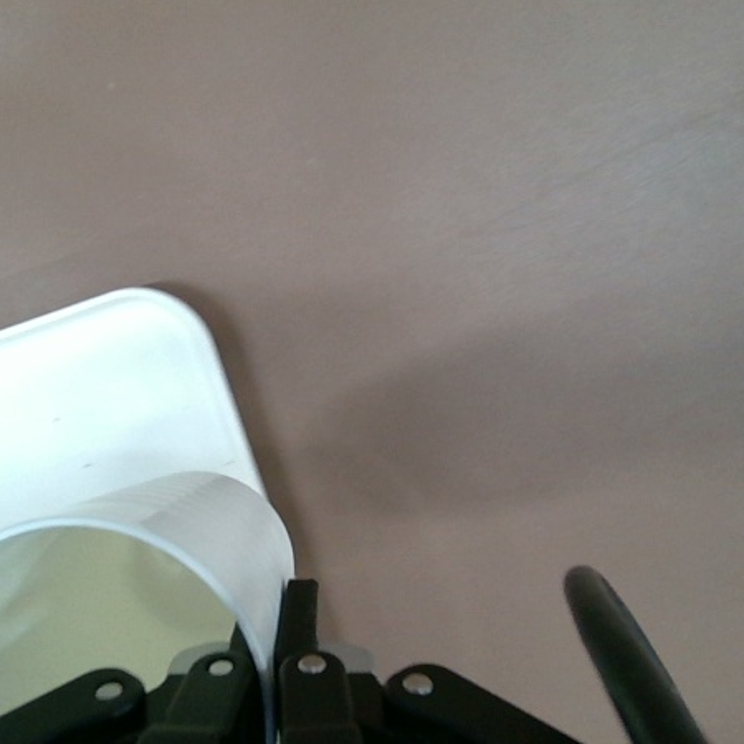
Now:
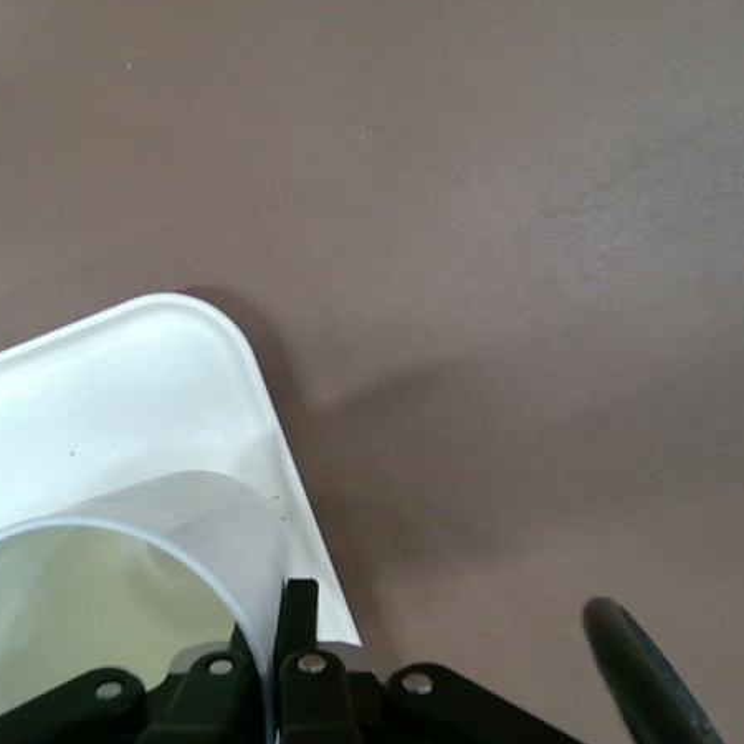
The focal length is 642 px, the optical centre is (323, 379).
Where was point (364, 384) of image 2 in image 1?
[306, 372]
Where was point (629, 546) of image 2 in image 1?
[521, 516]
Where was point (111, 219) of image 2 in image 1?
[94, 219]
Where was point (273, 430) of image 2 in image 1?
[228, 408]
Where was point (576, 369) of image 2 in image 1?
[484, 368]
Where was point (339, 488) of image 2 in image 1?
[283, 459]
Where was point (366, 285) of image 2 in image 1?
[311, 288]
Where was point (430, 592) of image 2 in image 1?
[356, 548]
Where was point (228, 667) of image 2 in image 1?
on the gripper
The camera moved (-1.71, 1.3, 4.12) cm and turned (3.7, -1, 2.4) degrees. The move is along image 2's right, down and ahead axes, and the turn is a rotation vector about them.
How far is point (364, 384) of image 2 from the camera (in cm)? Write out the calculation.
Same point in image 1: (306, 372)
Lens distortion: small
Without the rotation = (306, 372) rotated by (-3.7, 1, -2.4) degrees = (318, 414)
Parallax in x = 318 - 364 = -46 px
Pixels from centre = 318 - 323 = -5 px
Depth = (focal length * move right - pixels from centre * move ahead) / parallax = (642 * (-1.71) - (-5) * 4.12) / (-46) = (-1097.82 - (-20.6)) / (-46) = -1077.22 / (-46) = 23.4 cm
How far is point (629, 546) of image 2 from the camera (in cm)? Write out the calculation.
Same point in image 1: (521, 516)
Lens distortion: small
Without the rotation = (521, 516) rotated by (-3.7, 1, -2.4) degrees = (543, 552)
Parallax in x = 543 - 629 = -86 px
Pixels from centre = 543 - 323 = 220 px
Depth = (focal length * move right - pixels from centre * move ahead) / parallax = (642 * (-1.71) - 220 * 4.12) / (-86) = (-1097.82 - 906.4) / (-86) = -2004.22 / (-86) = 23.3 cm
